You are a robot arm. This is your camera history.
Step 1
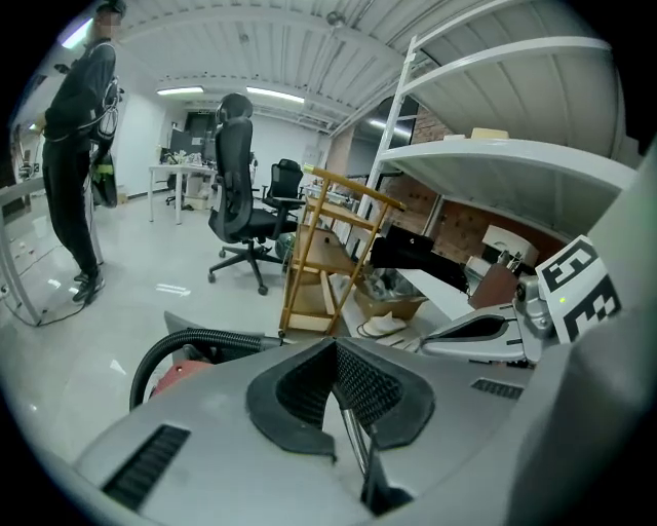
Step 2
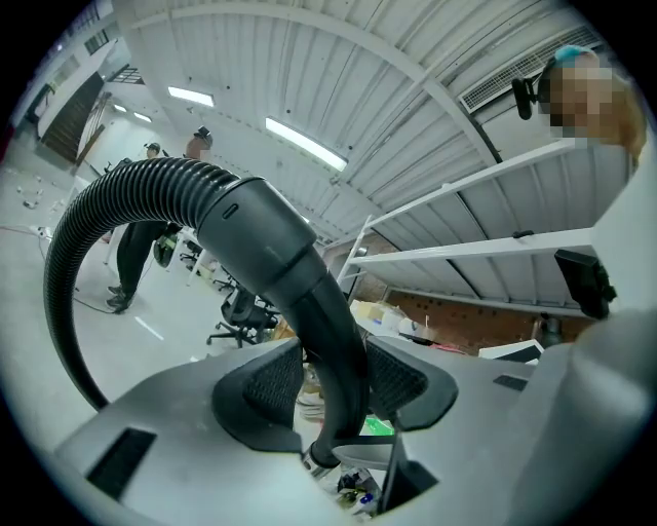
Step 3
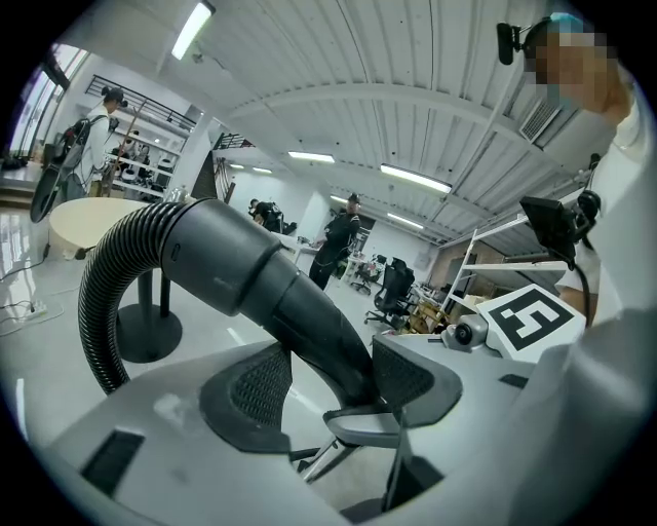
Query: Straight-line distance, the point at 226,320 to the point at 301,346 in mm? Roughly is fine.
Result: 1498
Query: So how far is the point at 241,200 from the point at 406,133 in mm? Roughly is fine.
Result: 6028
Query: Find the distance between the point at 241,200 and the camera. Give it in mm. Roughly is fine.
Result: 5487
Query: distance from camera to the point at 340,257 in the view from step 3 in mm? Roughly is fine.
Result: 2188
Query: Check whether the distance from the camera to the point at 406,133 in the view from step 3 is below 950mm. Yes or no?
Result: no
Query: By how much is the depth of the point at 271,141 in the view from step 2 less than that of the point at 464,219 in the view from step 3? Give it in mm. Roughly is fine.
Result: 1012
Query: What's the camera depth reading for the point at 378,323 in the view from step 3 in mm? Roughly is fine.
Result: 2553
